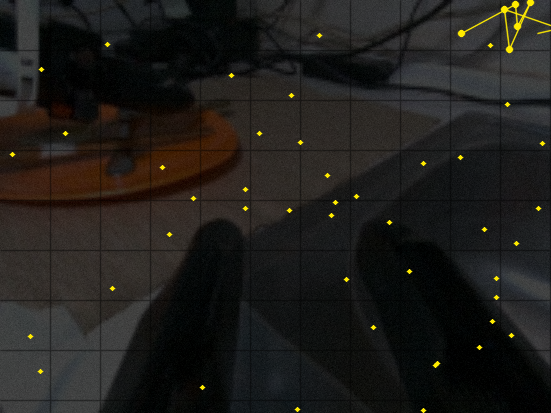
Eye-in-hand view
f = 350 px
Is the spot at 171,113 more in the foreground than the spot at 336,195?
no
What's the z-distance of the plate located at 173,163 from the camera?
26.7 cm
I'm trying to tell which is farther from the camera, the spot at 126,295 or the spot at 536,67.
the spot at 536,67
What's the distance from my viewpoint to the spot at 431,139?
35.0 cm
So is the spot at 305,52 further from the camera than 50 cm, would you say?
yes
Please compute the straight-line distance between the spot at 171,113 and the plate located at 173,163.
6.1 cm
